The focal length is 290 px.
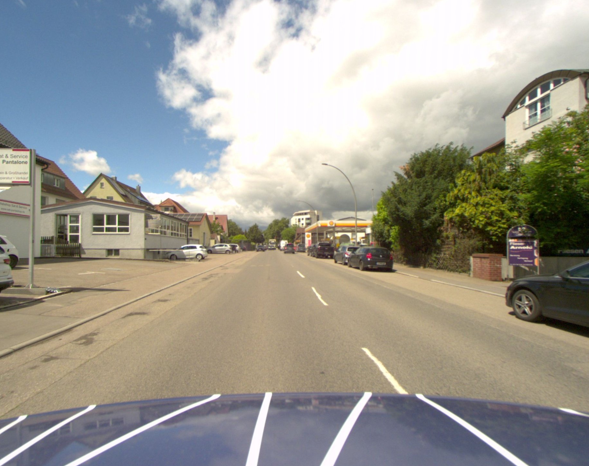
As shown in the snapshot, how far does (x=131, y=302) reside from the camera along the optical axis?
8.14m

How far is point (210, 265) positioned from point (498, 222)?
17.9 m

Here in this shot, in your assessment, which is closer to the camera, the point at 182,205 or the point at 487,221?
the point at 487,221

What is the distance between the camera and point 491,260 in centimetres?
1276

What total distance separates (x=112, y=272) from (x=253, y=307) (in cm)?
1016

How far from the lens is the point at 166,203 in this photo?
63133 millimetres

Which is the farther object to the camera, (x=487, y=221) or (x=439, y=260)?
(x=439, y=260)

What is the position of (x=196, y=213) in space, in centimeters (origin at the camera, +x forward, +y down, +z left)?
(4650, -304, 1615)

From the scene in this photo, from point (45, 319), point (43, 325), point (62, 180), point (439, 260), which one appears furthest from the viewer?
point (62, 180)

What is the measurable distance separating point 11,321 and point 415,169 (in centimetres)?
1882

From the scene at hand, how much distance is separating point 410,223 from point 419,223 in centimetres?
142

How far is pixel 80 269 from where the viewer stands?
14.1 metres

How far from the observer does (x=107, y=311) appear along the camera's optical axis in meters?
7.01

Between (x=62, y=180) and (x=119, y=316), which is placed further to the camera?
(x=62, y=180)

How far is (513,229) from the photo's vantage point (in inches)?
525

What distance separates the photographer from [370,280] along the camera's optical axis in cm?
1368

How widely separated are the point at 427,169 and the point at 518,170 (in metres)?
4.03

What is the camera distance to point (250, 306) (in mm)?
7806

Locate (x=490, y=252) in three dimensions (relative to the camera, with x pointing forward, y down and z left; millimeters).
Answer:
(14129, 907, -8749)

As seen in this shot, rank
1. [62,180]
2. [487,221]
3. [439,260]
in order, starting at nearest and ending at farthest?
[487,221]
[439,260]
[62,180]

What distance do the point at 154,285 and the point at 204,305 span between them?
4.48 metres

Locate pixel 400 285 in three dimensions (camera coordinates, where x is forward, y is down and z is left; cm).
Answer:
(1212, 214, -414)

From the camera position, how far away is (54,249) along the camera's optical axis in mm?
20575
